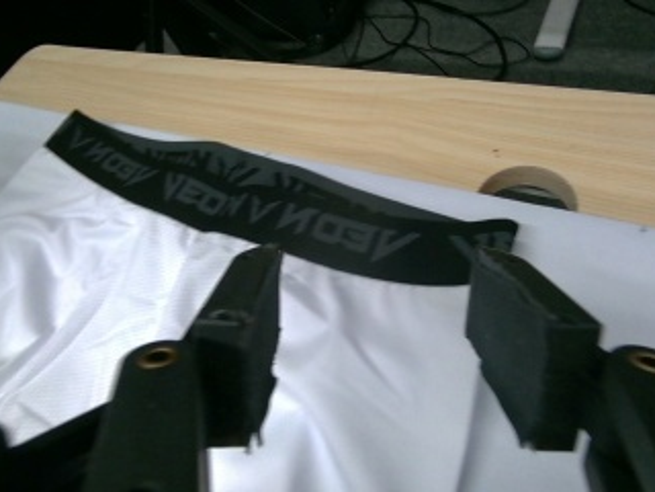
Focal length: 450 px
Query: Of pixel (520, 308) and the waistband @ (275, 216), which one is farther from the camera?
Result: waistband @ (275, 216)
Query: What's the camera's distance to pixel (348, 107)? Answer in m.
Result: 0.307
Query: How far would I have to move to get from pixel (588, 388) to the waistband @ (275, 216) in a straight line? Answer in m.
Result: 0.182
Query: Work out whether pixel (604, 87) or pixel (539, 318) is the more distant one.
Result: pixel (604, 87)
